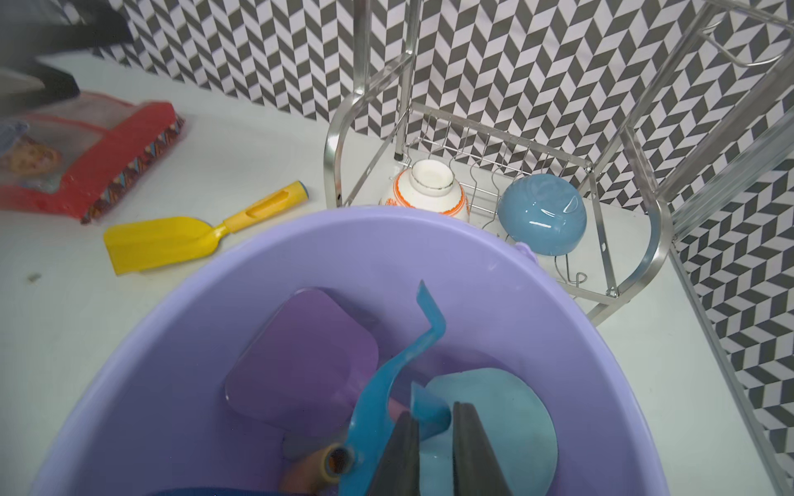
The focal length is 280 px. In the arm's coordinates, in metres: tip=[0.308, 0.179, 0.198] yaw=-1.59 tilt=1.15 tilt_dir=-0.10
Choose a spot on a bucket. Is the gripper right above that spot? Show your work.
Bucket: pixel (153, 432)
Spot straight below the gripper: (384, 466)
Gap right in the image: about -0.094 m
Gap up in the image: about -0.003 m
Image right, in the arm's axes = (cos(yaw), sin(yaw)) = (cos(-1.59), sin(-1.59)) = (-0.019, -1.000)
Image up, in the arm's axes = (-sin(yaw), cos(yaw)) = (1.000, -0.019)
Move = gap right * image right + gap up * image up = -0.094 * (-0.019, -1.000) + (-0.003) * (1.000, -0.019) = (-0.001, 0.094) m
Goal = tip + move = (0.308, 0.179) + (-0.001, 0.094) = (0.307, 0.273) m
Length of the move = sqrt((-0.001)^2 + 0.094^2) = 0.094 m
Lined up (within 0.02 m)? 0.094 >= 0.02, so no
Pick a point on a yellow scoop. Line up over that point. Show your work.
Yellow scoop: pixel (144, 245)
Spot straight below the gripper: (384, 466)
Gap right in the image: about -0.276 m
Gap up in the image: about 0.178 m
Image right, in the arm's axes = (cos(yaw), sin(yaw)) = (cos(-1.59), sin(-1.59)) = (-0.019, -1.000)
Image up, in the arm's axes = (-sin(yaw), cos(yaw)) = (1.000, -0.019)
Move = gap right * image right + gap up * image up = -0.276 * (-0.019, -1.000) + 0.178 * (1.000, -0.019) = (0.183, 0.273) m
Goal = tip + move = (0.308, 0.179) + (0.183, 0.273) = (0.491, 0.452) m
Length of the move = sqrt(0.183^2 + 0.273^2) = 0.329 m
Lined up before moving (within 0.02 m)? 0.329 >= 0.02, so no
